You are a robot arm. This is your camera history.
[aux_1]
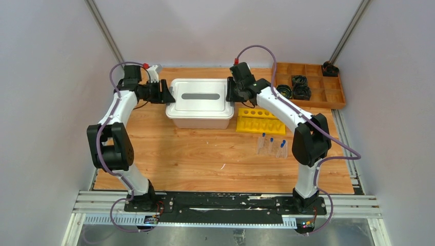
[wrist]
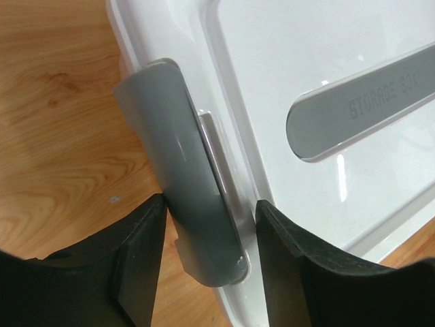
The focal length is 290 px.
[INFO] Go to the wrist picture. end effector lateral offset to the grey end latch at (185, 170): 1.1cm left
